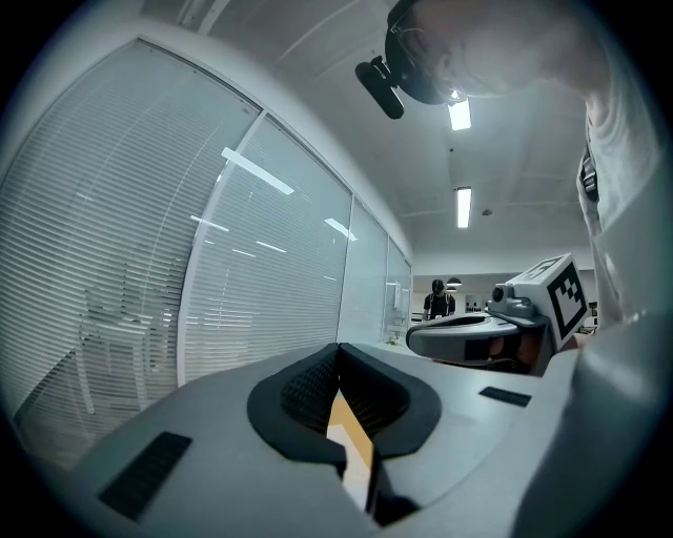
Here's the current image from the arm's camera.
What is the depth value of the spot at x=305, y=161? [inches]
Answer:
44.3
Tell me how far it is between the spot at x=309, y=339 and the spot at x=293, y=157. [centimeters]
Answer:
137.3
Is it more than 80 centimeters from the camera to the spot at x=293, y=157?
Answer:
yes
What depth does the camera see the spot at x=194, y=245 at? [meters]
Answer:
0.557
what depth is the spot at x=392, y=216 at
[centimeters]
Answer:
296.5
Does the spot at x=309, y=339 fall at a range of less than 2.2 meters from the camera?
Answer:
yes
